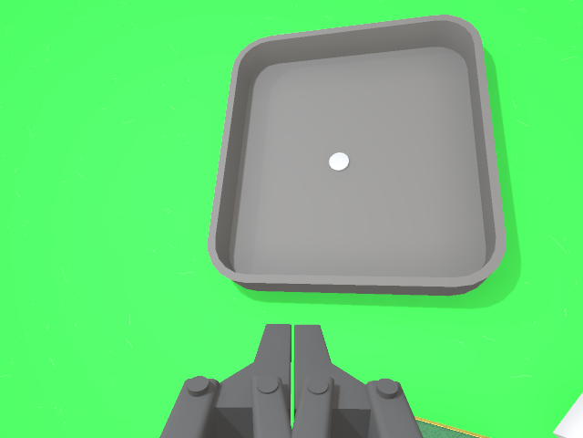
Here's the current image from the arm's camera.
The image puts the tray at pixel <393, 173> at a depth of 352 mm.
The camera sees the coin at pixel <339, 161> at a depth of 366 mm.
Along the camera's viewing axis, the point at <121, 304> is 371 mm out.
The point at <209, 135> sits 416 mm from the camera.
